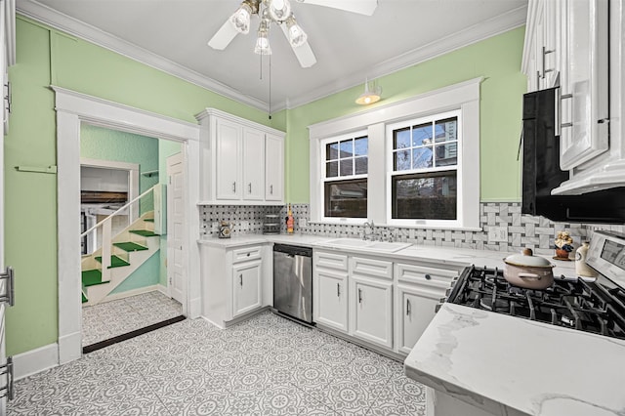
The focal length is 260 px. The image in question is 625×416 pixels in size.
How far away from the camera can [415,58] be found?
8.74ft

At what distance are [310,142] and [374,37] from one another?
1.48 m

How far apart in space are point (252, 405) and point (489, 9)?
3.46 m

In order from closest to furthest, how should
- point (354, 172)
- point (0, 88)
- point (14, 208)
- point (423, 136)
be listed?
point (0, 88)
point (14, 208)
point (423, 136)
point (354, 172)

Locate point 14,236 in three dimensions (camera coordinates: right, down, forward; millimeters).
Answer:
(-2243, 217, 1963)

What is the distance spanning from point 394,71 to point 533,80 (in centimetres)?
149

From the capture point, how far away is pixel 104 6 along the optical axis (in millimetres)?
2062

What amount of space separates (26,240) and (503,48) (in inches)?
164

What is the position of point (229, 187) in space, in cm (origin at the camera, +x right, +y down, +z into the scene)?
(-100, -24, 316)

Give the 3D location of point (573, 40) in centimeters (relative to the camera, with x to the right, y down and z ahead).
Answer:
(74, -47, 73)

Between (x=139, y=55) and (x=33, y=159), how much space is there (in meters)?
1.35

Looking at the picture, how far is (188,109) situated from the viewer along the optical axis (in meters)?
3.05

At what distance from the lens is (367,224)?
2.97m

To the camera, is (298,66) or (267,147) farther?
(267,147)

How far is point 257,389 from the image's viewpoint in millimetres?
1873

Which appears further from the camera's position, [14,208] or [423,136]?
[423,136]

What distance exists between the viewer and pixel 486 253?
2191 mm

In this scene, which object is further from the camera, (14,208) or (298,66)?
(298,66)

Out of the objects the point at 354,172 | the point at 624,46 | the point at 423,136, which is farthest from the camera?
the point at 354,172

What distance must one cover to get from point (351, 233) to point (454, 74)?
195cm

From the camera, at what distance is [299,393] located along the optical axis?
1.83 m

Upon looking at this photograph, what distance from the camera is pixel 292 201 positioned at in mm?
3855

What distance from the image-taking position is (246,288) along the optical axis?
2.95 meters
